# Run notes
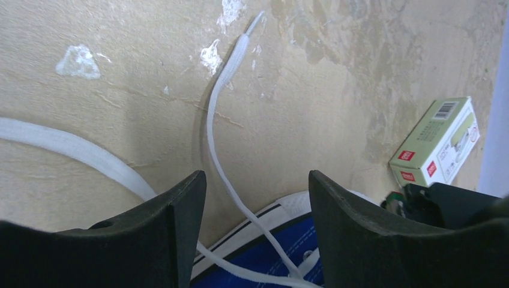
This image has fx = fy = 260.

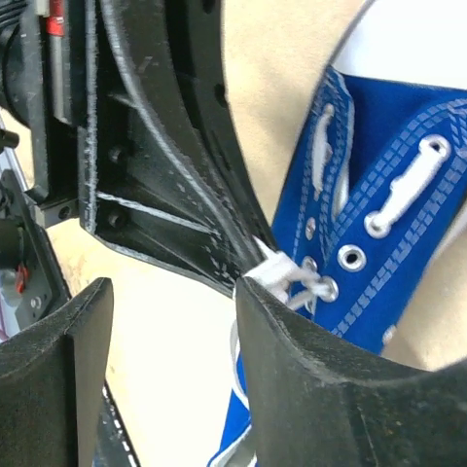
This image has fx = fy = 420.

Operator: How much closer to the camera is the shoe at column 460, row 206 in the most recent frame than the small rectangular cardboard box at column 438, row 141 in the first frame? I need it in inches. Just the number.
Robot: 3.6
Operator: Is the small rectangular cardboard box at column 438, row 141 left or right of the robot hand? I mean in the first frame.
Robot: right
